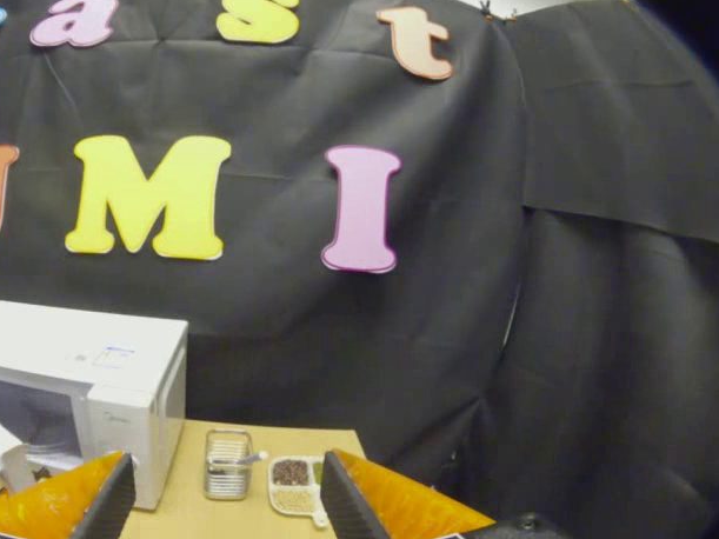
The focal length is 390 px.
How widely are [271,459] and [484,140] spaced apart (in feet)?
3.070

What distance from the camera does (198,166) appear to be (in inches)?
28.41

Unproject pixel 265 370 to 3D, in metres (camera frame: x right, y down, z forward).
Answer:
(-0.203, 0.254, 0.788)

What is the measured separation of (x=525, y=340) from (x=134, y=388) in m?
0.835

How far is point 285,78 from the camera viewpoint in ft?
2.468

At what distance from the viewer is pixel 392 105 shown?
2.662 ft

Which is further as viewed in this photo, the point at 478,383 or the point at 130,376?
the point at 478,383

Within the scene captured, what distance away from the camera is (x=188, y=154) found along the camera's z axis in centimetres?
71.3

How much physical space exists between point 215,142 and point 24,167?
454mm

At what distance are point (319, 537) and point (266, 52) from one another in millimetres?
1075

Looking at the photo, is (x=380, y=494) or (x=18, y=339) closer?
(x=380, y=494)

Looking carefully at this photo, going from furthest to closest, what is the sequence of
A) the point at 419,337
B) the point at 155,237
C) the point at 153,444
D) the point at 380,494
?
the point at 419,337
the point at 155,237
the point at 153,444
the point at 380,494

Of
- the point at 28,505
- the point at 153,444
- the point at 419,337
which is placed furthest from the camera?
the point at 419,337

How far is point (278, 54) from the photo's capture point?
738 mm

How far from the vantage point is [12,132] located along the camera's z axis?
529mm

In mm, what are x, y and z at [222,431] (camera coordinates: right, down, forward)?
(-216, 313, 550)

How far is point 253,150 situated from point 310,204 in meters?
0.180

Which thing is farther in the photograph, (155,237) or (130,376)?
(155,237)

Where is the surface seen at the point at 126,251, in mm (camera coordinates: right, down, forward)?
(-489, -56, 688)

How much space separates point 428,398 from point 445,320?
0.739 feet

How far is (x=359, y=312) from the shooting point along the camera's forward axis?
0.829 metres

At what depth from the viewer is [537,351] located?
2.622 ft

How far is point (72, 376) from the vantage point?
1.112 feet
